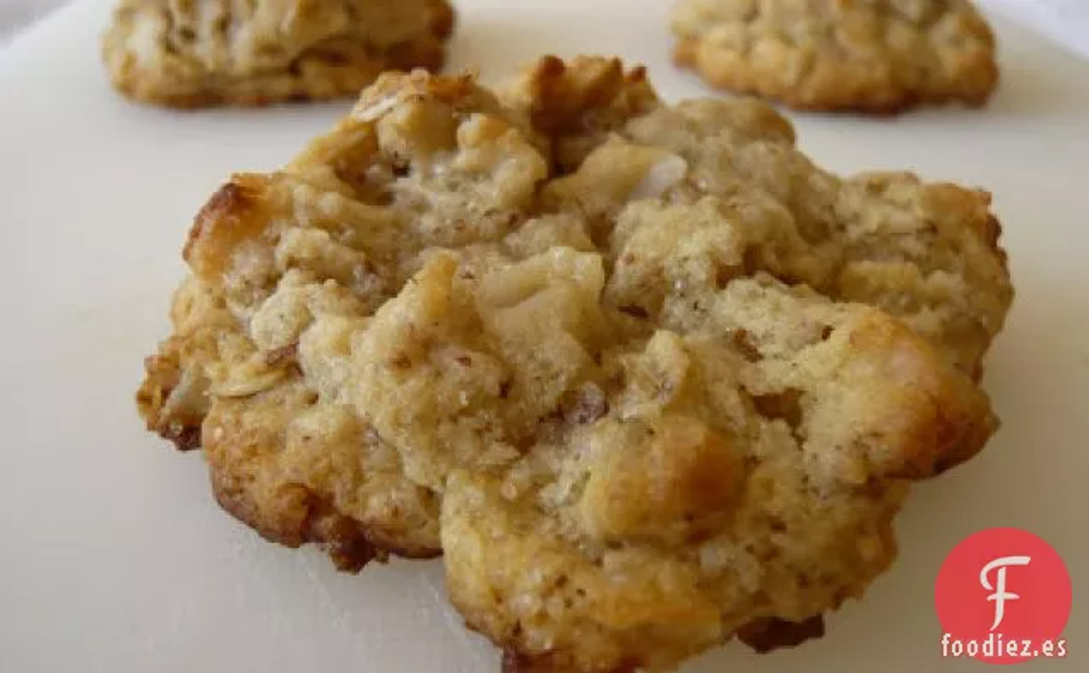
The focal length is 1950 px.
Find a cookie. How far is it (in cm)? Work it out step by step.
Pixel: (583, 358)
Endpoints: (172, 317), (987, 399)
Apparent size = √((987 - 172)² + (399 - 317)²) = 819 px
True size ≈ 7.0 cm
Distance = focal length · true size / apparent size = 1950 · 7.0 / 819 = 16.7 cm
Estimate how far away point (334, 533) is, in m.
0.16
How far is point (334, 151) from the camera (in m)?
0.19
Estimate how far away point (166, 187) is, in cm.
22.6
